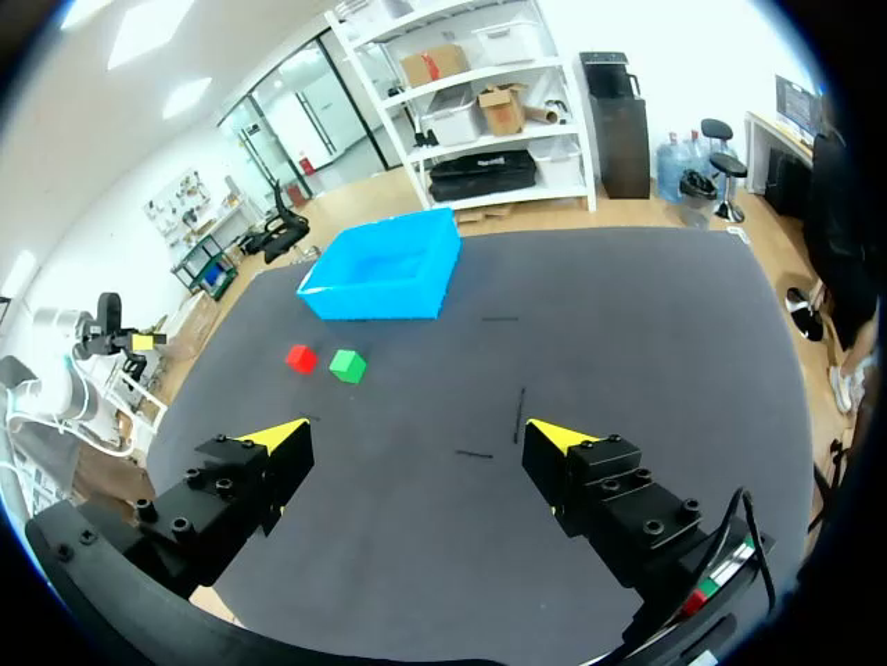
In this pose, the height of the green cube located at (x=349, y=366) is three centimetres.
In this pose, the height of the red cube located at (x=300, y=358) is three centimetres.
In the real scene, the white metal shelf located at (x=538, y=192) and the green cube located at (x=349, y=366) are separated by one hundred sixty-eight centimetres, point to point.
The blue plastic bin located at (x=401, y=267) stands seven centimetres high.
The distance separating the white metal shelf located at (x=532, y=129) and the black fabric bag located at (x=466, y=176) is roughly fifty-seven centimetres.
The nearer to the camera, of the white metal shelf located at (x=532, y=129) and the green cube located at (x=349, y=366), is the green cube.
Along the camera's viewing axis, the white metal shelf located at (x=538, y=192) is one hundred fifty-eight centimetres out.
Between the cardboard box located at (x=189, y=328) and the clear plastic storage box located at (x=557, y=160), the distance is three hundred fifty-one centimetres.
